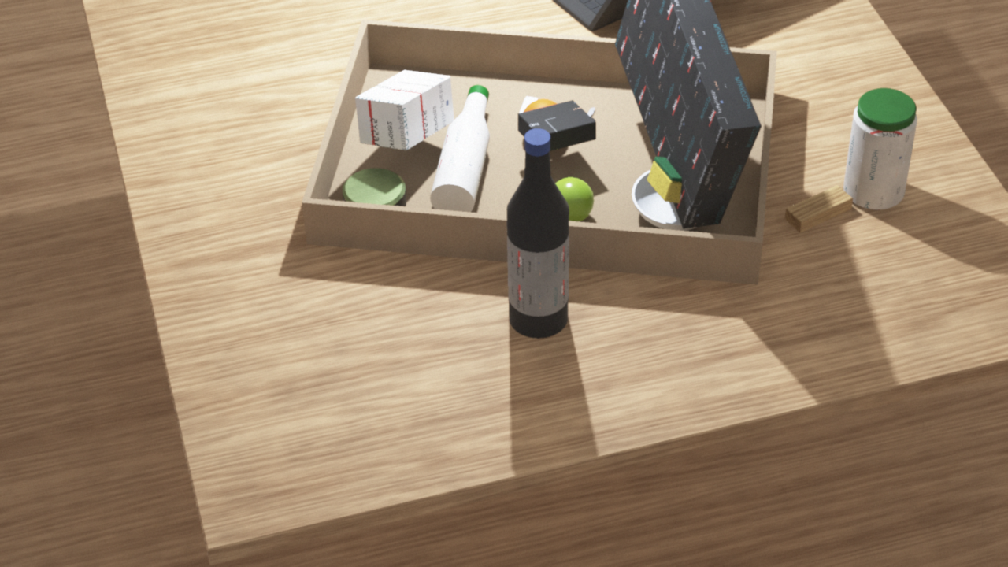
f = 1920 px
depth from camera for the surface at 565,452
2.30 m

Report the depth value at the jar located at 880,148.
2.51 m

what is distance of the surface at 790,396 to the camera
2.36 m

How far off is the bottle located at 538,246 from whoever took this picture?
2.32 m

From the camera, how far is the block located at 818,209?
2.57 m

whether the surface at 833,314 is farther from the viewer than the surface at 340,45
nope

